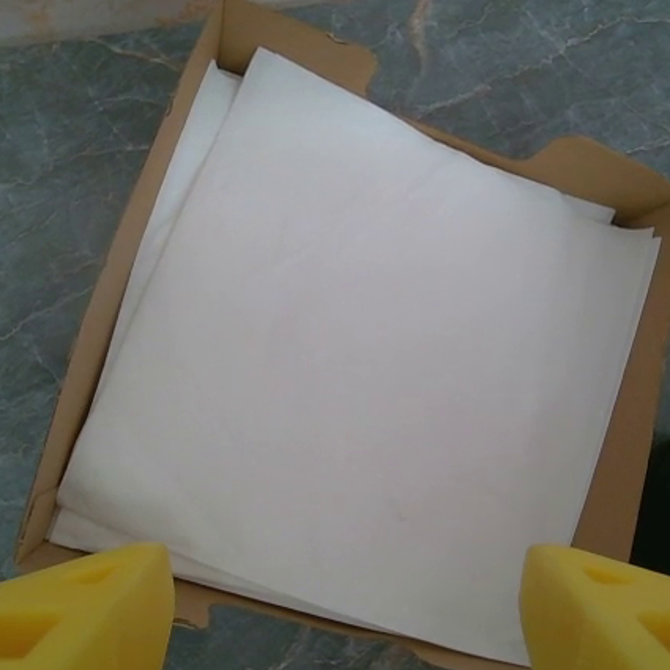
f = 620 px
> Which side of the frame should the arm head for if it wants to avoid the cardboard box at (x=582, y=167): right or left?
left
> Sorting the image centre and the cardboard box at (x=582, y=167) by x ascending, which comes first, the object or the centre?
the centre
